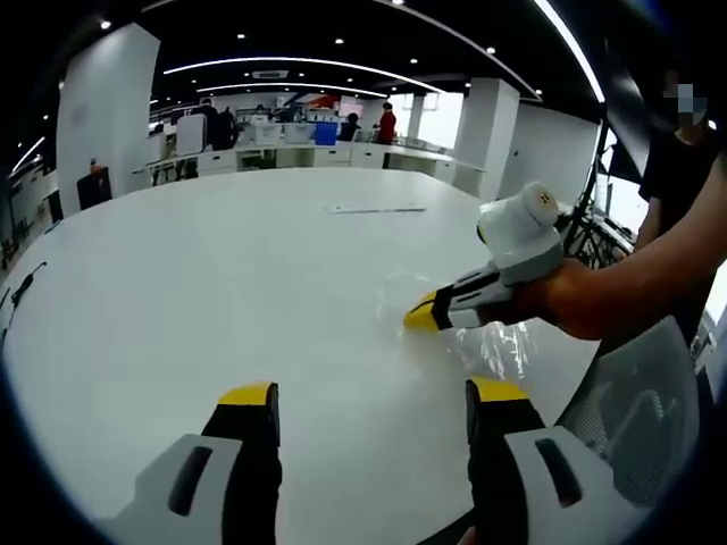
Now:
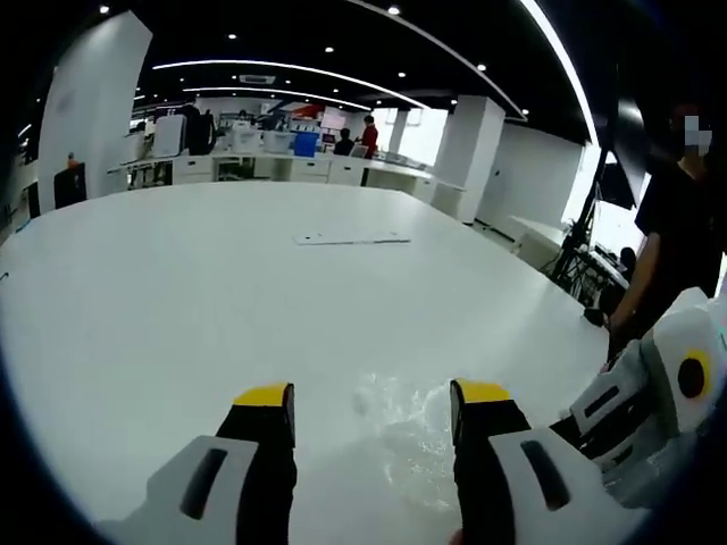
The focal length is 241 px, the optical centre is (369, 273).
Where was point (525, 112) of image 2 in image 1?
[538, 93]
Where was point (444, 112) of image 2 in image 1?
[460, 96]
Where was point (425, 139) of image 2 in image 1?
[443, 122]
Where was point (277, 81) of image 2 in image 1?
[291, 74]
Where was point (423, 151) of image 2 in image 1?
[441, 135]
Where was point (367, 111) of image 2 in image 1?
[383, 98]
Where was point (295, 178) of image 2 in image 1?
[318, 165]
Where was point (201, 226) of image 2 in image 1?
[244, 204]
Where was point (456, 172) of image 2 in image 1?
[475, 153]
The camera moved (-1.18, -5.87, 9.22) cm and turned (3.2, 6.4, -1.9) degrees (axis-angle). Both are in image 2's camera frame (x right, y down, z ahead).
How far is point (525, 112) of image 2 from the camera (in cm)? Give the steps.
Match in image 1: (538, 93)
Lens distortion: too large to triangulate
Estimated depth ≈ 342.2 cm
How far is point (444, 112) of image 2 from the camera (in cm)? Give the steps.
Match in image 1: (460, 96)
Lens distortion: too large to triangulate
Estimated depth ≈ 459.4 cm
